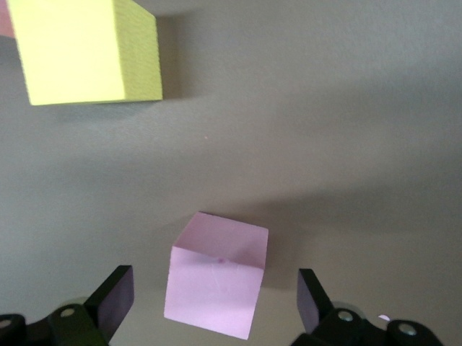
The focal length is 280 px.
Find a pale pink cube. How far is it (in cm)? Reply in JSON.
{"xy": [216, 281], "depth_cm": 18.3}
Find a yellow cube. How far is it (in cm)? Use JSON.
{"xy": [86, 51], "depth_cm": 15.6}
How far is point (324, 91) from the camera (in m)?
0.20
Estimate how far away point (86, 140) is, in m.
0.24
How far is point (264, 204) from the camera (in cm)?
22.8
